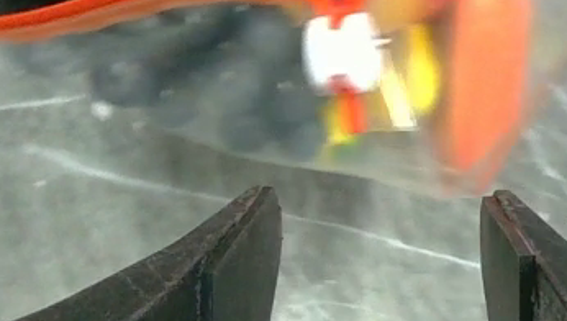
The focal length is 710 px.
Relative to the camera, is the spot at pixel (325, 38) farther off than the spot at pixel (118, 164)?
no

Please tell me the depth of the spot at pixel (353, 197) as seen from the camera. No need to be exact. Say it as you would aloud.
thirty-four centimetres

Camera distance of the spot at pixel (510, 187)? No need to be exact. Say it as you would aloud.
thirty-six centimetres

